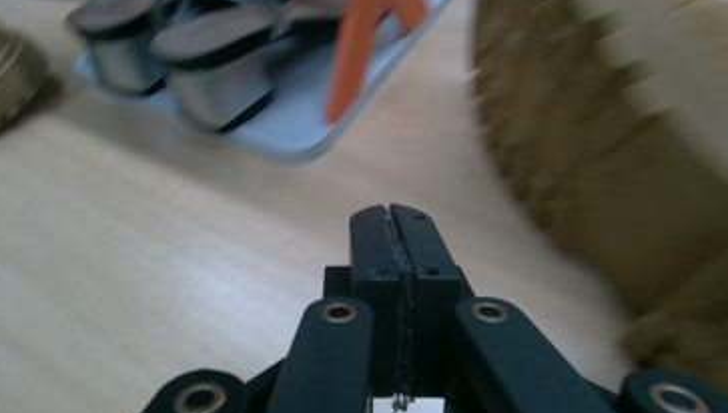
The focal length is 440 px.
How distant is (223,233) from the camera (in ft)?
0.794

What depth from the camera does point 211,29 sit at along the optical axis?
255mm

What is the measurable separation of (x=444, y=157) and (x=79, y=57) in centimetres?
30.6

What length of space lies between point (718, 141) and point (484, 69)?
12.9 centimetres

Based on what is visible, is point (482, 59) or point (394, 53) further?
point (394, 53)

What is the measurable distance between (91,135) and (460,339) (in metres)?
0.323

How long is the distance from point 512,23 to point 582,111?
6.0cm

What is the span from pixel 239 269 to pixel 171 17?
173 mm

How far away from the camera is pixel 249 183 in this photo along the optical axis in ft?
0.862

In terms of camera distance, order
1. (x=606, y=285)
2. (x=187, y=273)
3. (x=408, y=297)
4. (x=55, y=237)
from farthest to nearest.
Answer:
(x=55, y=237) → (x=187, y=273) → (x=606, y=285) → (x=408, y=297)

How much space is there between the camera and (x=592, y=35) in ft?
0.514

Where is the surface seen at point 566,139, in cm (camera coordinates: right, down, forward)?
(8.5, -2.8, 18.7)

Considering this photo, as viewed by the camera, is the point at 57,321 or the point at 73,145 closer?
the point at 57,321

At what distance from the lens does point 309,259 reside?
0.228 metres

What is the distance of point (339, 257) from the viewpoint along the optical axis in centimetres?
22.7

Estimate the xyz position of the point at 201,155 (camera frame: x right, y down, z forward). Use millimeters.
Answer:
(-106, -33, 282)

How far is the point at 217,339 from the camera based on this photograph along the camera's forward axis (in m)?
0.204

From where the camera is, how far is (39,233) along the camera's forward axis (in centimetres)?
25.2

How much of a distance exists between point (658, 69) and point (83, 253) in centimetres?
28.2

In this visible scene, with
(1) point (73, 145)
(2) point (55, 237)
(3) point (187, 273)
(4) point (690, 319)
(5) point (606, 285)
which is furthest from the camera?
(1) point (73, 145)

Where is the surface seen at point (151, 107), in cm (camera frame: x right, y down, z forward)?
(-15.5, -7.2, 31.2)

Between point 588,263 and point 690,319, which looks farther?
point 588,263

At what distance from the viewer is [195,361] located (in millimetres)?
198
